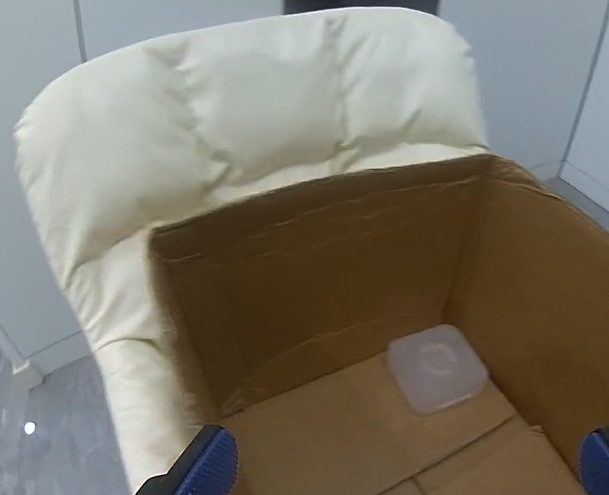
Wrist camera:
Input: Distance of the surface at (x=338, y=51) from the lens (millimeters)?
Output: Approx. 455 millimeters.
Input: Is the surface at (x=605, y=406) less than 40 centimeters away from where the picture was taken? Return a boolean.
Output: True
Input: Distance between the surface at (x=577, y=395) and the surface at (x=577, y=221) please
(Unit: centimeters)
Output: Approx. 14.8 centimeters.
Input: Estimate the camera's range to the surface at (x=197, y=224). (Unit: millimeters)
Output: Approx. 265 millimeters.
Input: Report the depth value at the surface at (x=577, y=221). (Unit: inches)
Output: Approx. 10.5 inches.
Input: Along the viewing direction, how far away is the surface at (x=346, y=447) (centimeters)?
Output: Approx. 35.9 centimeters.
